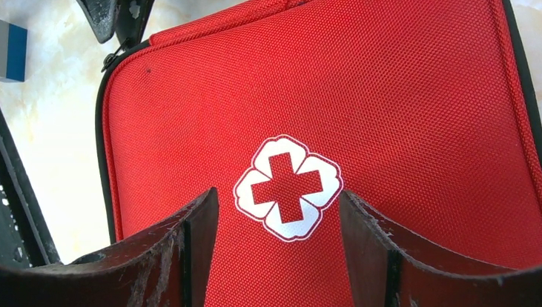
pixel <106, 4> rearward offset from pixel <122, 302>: 166 millimetres
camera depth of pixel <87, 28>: 365 millimetres
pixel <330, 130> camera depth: 178 millimetres
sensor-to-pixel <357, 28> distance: 176 millimetres
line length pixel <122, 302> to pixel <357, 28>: 169 millimetres
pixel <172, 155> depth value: 212 millimetres
